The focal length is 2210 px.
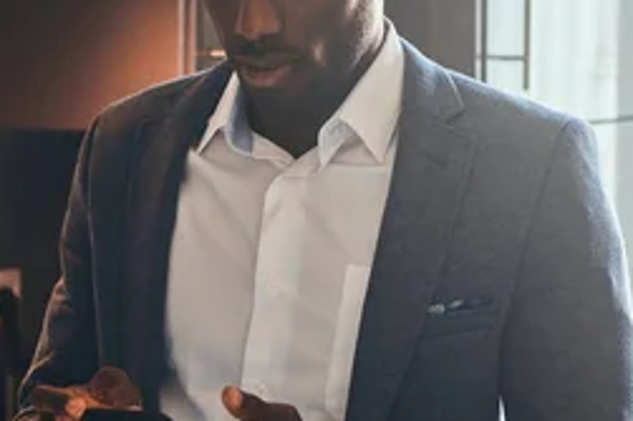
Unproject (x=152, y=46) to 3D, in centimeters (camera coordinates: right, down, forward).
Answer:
(-20, -20, 271)

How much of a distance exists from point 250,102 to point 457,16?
736mm

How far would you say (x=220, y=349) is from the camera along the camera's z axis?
181 centimetres

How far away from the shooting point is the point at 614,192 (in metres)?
2.82

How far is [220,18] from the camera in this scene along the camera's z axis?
1.75m

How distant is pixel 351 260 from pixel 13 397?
114 cm

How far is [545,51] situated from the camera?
8.82ft

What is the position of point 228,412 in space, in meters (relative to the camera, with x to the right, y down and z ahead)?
(-0.07, 0.16, 1.70)

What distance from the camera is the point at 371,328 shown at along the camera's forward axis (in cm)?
173

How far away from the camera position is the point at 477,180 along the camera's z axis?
1.75 metres

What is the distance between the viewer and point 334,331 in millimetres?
1780

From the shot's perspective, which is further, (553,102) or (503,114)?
(553,102)

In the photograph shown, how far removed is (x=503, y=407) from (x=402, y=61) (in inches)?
11.7

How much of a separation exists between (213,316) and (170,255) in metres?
0.07

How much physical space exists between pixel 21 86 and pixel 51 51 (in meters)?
0.07

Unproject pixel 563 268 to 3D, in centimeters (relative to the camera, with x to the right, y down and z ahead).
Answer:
(19, 4, 172)

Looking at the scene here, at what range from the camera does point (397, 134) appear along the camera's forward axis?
5.90ft

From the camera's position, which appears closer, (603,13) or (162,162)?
(162,162)

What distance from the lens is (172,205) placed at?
6.09 ft

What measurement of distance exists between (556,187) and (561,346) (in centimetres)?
13

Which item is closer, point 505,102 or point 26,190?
point 505,102
